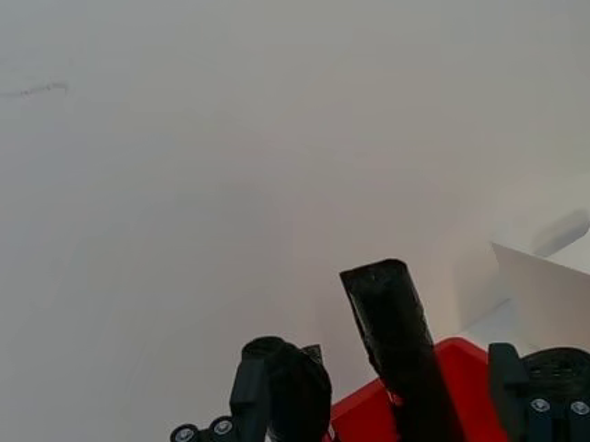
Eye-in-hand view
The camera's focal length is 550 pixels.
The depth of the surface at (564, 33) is 0.54m.
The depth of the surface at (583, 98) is 0.56m.
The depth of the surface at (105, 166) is 0.42m.
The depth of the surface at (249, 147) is 0.45m.
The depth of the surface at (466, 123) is 0.52m.
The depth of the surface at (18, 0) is 0.38m.
